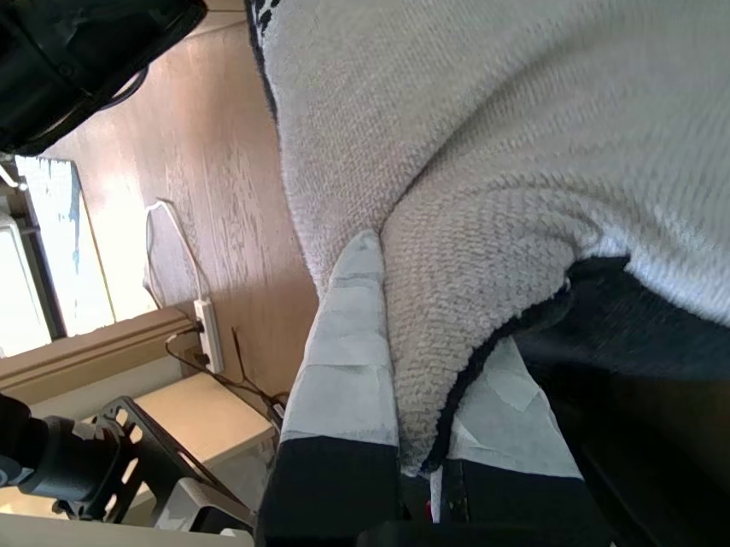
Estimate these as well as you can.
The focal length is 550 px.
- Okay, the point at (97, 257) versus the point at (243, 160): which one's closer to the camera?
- The point at (243, 160)
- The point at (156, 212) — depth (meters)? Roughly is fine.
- 1.7 m
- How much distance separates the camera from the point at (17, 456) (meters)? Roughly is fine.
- 0.6 m
